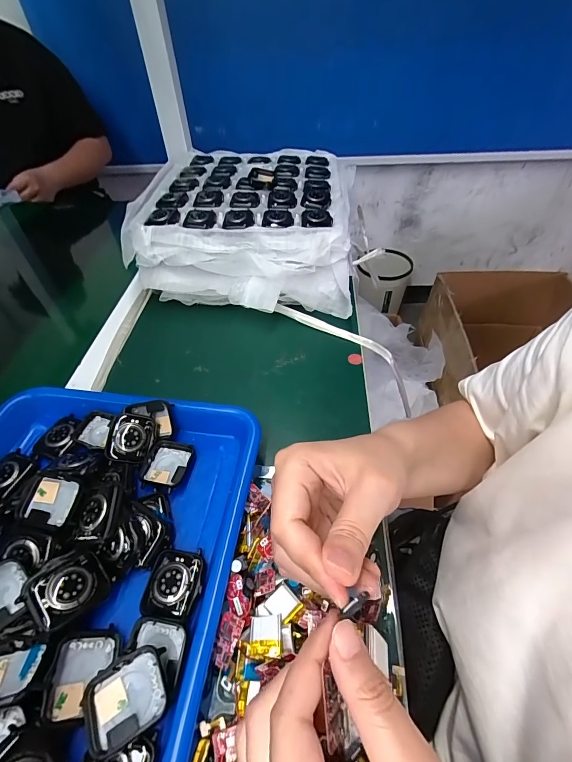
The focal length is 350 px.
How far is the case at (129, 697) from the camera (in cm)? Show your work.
Edges: (151, 646), (95, 761)
True size ≈ 7.1 cm
Apparent size = √((151 - 95)² + (761 - 646)²) = 128 px
Depth = focal length × true size / apparent size = 350 × 7.1 / 128 = 19.4 cm
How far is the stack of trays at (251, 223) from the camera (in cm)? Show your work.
Edges: (120, 233), (349, 233)
True size ≈ 33.0 cm
Apparent size = 349 - 120 = 229 px
Depth = focal length × true size / apparent size = 350 × 33.0 / 229 = 50.4 cm
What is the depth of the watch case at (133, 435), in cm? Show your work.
Edges: (107, 437), (155, 437)
True size ≈ 4.2 cm
Apparent size = 155 - 107 = 48 px
Depth = focal length × true size / apparent size = 350 × 4.2 / 48 = 30.6 cm
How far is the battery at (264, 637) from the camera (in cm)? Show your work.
Edges: (264, 615), (264, 658)
True size ≈ 2.5 cm
Apparent size = 658 - 615 = 43 px
Depth = focal length × true size / apparent size = 350 × 2.5 / 43 = 20.3 cm
